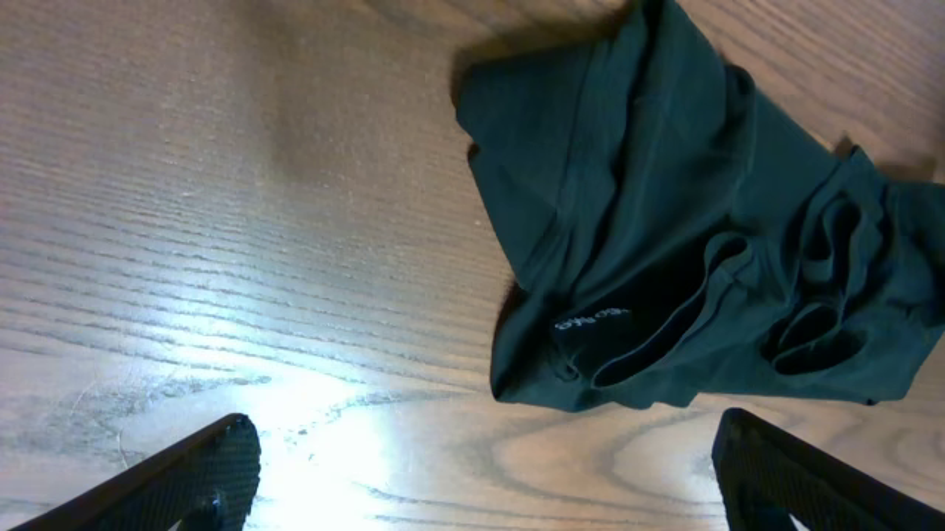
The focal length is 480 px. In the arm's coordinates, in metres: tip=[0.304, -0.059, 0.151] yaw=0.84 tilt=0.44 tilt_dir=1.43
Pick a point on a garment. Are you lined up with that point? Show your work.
Garment: pixel (727, 258)
Where the gripper would land: (357, 266)
Gap right in the image ≈ 0.226 m
Gap up in the image ≈ -0.005 m
Image right, in the arm's axes = (cos(yaw), sin(yaw)) = (cos(0.84), sin(0.84)) = (0.667, 0.745)
Image up, in the arm's axes = (-sin(yaw), cos(yaw)) = (-0.745, 0.667)
Move = gap right × image right + gap up × image up = 0.226 × (0.667, 0.745) + (-0.005) × (-0.745, 0.667) = (0.154, 0.165) m
Target = tip + move = (0.304, -0.059) + (0.154, 0.165) = (0.458, 0.106) m
Distance to move = √(0.154² + 0.165²) = 0.226 m
Lined up (within 0.02 m)? 0.226 ≥ 0.02, so no
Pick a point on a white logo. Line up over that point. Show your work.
White logo: pixel (576, 322)
Where the gripper would land: (357, 266)
Gap right in the image ≈ 0.127 m
Gap up in the image ≈ -0.041 m
Image right, in the arm's axes = (cos(yaw), sin(yaw)) = (cos(0.84), sin(0.84)) = (0.667, 0.745)
Image up, in the arm's axes = (-sin(yaw), cos(yaw)) = (-0.745, 0.667)
Move = gap right × image right + gap up × image up = 0.127 × (0.667, 0.745) + (-0.041) × (-0.745, 0.667) = (0.115, 0.067) m
Target = tip + move = (0.304, -0.059) + (0.115, 0.067) = (0.419, 0.008) m
Distance to move = √(0.115² + 0.067²) = 0.133 m
Lined up to begin with (within 0.02 m)? 0.133 ≥ 0.02, so no
